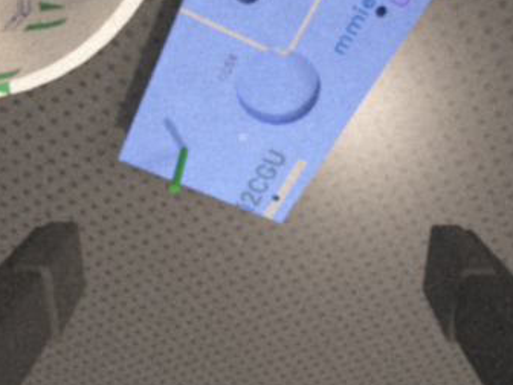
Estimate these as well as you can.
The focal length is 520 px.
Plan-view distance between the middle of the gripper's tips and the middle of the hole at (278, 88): 0.022 meters
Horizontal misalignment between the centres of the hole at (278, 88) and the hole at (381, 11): 0.064 meters
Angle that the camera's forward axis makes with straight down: 37 deg
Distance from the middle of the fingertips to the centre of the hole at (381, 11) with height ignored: 0.060 meters
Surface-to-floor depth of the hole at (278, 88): 0.006 meters
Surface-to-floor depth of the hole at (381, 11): 0.009 meters
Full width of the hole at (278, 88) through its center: 0.045 meters
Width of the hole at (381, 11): 0.006 meters
